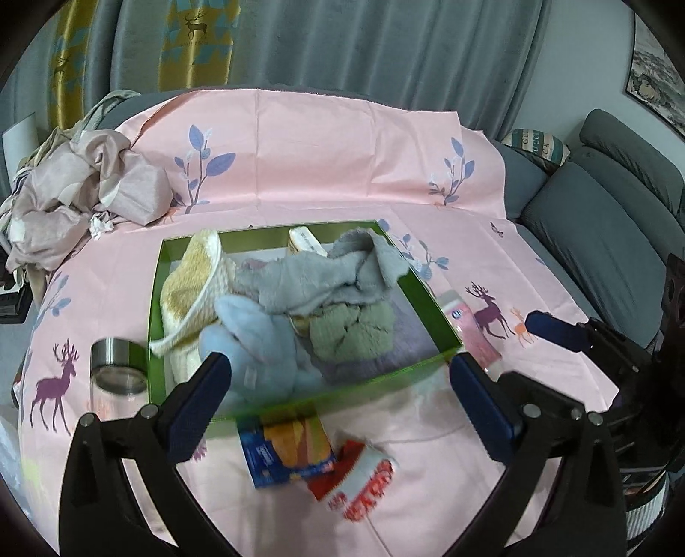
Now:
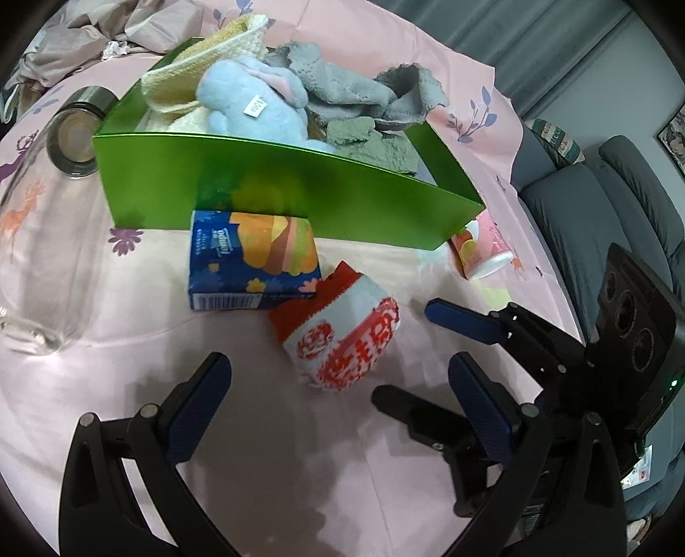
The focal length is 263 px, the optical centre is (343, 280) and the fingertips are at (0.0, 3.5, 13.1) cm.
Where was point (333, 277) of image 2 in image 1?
[342, 457]
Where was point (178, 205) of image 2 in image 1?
[225, 427]
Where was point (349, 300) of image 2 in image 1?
[354, 476]
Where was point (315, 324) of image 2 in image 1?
[335, 493]
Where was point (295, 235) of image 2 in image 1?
[310, 436]
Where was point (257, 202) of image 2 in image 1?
[277, 416]
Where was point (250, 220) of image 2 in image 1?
[278, 434]
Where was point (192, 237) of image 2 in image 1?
[244, 453]
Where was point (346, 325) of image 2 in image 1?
[354, 491]
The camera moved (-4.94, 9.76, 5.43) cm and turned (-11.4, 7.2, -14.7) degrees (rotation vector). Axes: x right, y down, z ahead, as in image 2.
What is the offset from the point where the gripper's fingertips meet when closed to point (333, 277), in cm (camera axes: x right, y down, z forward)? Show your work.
In image 1: (342, 457)
Lens distortion: too large to triangulate
Depth ≈ 14.3 cm
Right of the camera = (x - centre x) × depth / focal length = (333 - 343) × 14.3 / 263 = -0.5 cm
Down from the camera = (y - centre y) × depth / focal length = (277 - 280) × 14.3 / 263 = -0.2 cm
Offset = (right, down, depth) - fingertips = (-0.5, -0.2, 14.3) - (0.0, 3.5, 13.1) = (-0.5, -3.7, 1.2) cm
Between the fingers? no
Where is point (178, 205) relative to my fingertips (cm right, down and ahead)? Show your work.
In image 1: (225, 427)
Lens distortion: too large to triangulate
Depth ≈ 11.8 cm
Right of the camera ≈ -8.9 cm
Down from the camera ≈ -4.0 cm
Offset = (right, down, depth) - fingertips = (-8.9, -4.0, 11.8) - (0.0, 3.5, 13.1) = (-8.9, -7.5, -1.3) cm
Between the fingers? no
